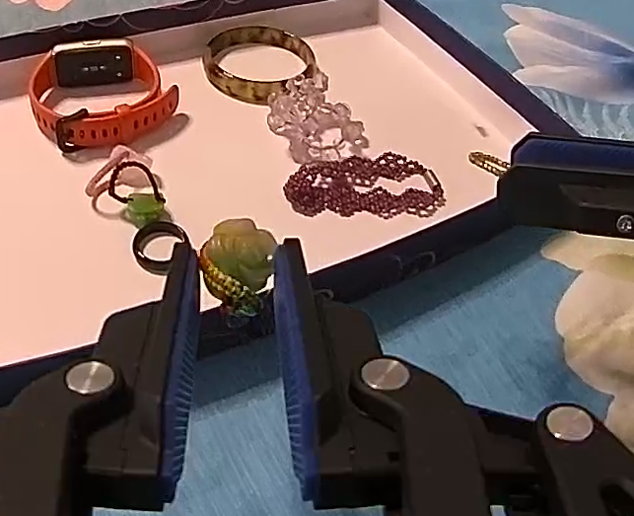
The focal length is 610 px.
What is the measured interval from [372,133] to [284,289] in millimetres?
203

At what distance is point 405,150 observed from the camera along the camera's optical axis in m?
0.296

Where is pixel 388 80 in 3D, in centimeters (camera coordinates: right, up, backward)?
(4.2, 9.8, -33.1)

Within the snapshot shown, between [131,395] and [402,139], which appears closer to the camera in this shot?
[131,395]

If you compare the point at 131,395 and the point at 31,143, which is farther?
the point at 31,143

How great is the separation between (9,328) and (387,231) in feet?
0.513

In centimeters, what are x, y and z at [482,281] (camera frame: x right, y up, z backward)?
(6.9, -1.2, -25.0)

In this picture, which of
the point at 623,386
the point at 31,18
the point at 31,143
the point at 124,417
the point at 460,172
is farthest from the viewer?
the point at 31,18

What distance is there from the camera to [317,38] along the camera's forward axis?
349mm

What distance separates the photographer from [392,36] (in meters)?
0.362

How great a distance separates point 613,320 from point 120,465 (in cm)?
22.7

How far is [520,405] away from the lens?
21.4 centimetres

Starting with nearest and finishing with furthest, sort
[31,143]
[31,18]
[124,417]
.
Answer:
[124,417] < [31,143] < [31,18]

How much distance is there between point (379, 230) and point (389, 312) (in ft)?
0.137

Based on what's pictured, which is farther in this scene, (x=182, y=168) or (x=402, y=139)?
(x=402, y=139)

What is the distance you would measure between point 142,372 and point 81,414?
1.3 cm

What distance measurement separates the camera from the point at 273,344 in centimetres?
21.9

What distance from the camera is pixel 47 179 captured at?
248mm

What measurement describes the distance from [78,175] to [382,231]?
13.5cm

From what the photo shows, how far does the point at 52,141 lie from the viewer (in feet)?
0.861

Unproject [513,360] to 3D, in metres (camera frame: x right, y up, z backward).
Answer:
(0.076, -0.042, -0.227)

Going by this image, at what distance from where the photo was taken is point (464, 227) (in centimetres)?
23.8

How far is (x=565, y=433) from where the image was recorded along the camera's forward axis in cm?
7.7
